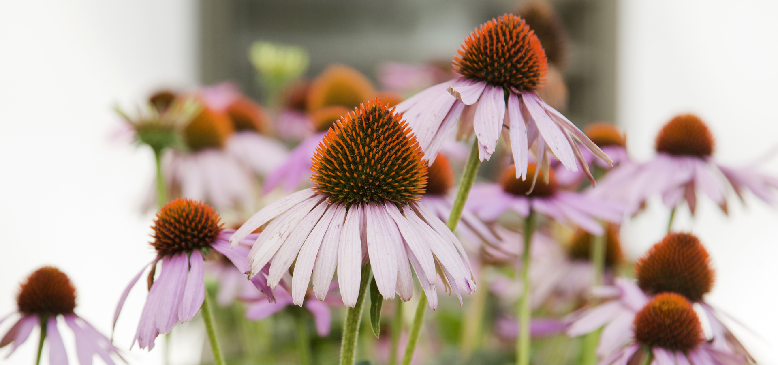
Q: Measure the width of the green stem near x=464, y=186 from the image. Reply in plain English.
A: I'd say 0.4 centimetres.
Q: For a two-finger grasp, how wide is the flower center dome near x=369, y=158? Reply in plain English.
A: About 3.2 centimetres, judging by the image.
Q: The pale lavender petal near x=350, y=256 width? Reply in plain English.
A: About 0.7 centimetres, judging by the image.
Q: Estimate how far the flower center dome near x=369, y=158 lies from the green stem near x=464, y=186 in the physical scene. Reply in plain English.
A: Straight line: 3.4 centimetres.
